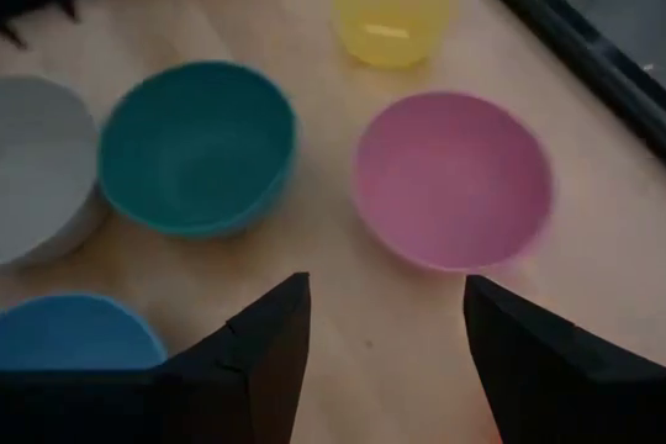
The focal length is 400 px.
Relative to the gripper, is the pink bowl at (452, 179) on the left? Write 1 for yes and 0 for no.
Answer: 0
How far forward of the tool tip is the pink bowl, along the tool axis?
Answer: approx. 0.257 metres
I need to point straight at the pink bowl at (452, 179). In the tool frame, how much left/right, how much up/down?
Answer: right 0.087 metres, then down 0.034 metres
